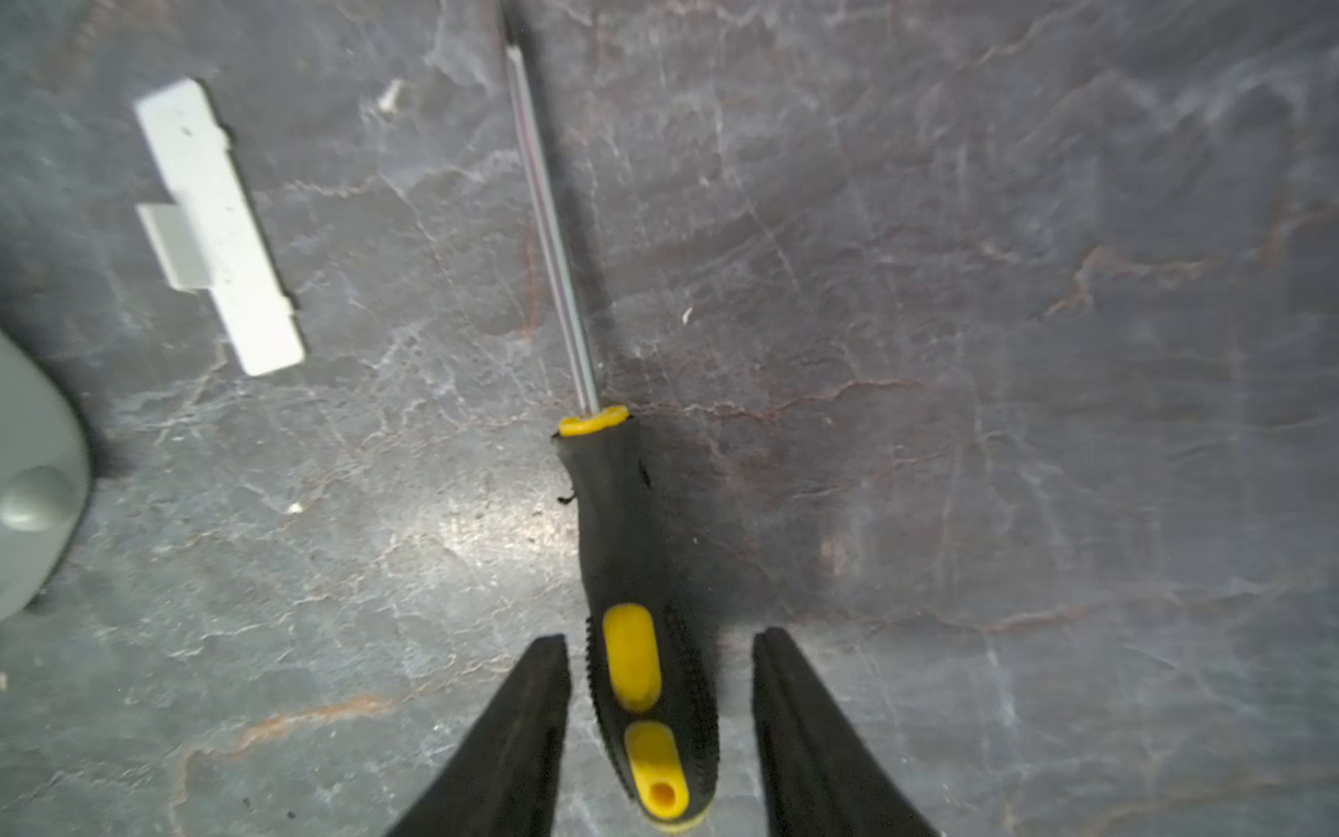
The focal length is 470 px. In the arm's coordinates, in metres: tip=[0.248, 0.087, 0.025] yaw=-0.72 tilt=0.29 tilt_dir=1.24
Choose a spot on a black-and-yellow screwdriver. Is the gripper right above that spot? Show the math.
Black-and-yellow screwdriver: pixel (653, 699)
Spot straight below the gripper: (662, 672)
Gap right in the picture ≈ -0.002 m
Gap up in the picture ≈ -0.004 m
Picture right, in the arm's axes = (cos(yaw), sin(yaw)) = (cos(-0.72), sin(-0.72)) = (0.752, -0.659)
Picture up, in the arm's axes = (-sin(yaw), cos(yaw)) = (0.659, 0.752)
Move = gap right × picture right + gap up × picture up = -0.002 × (0.752, -0.659) + (-0.004) × (0.659, 0.752) = (-0.004, -0.002) m
Target = tip + move = (0.248, 0.087) + (-0.004, -0.002) = (0.244, 0.085) m
Distance to move = √((-0.004)² + (-0.002)²) = 0.004 m
Lined up (within 0.02 m)? 0.004 < 0.02, so yes
